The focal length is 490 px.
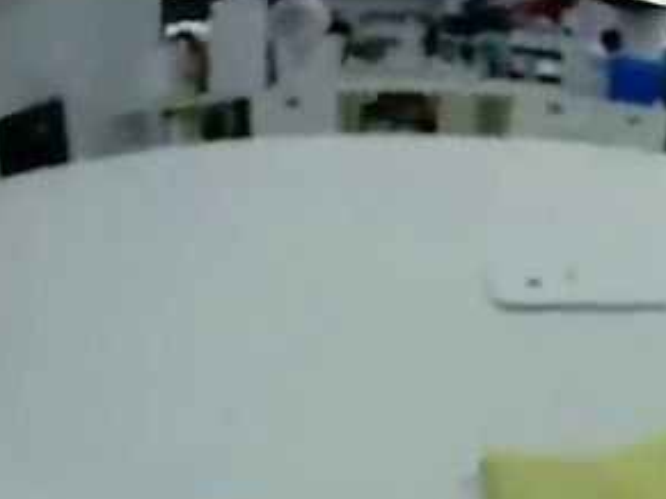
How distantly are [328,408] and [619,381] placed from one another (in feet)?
0.483

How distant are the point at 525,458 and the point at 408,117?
446.3cm

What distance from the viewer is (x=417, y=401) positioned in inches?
8.51

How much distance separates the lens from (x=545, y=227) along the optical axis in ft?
1.347

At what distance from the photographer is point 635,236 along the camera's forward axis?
38.4 cm

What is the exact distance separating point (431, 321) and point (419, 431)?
0.092 m

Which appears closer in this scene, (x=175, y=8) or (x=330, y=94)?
(x=330, y=94)

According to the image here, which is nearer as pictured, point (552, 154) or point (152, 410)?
point (152, 410)

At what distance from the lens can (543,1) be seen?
16.752ft

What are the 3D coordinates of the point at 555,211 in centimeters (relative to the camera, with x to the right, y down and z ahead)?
(21.8, -4.2, 45.0)

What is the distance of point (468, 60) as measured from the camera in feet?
17.719

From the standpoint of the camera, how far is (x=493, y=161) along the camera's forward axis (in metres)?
0.655

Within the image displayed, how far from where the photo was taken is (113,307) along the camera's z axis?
337 millimetres

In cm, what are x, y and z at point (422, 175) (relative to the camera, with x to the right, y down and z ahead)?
(10.7, -9.3, 59.5)

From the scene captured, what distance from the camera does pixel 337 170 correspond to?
2.079ft

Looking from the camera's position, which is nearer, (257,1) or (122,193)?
(122,193)

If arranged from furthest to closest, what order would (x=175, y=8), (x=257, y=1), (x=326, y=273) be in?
(x=175, y=8)
(x=257, y=1)
(x=326, y=273)

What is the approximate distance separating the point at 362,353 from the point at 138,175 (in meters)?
0.624

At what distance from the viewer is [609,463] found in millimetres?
158

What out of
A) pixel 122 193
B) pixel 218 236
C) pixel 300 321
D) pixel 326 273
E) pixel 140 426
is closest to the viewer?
pixel 140 426

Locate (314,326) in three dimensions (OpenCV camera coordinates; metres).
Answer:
(-0.011, 0.044, 0.287)

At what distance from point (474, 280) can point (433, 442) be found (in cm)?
15.8

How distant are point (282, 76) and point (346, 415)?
2091mm
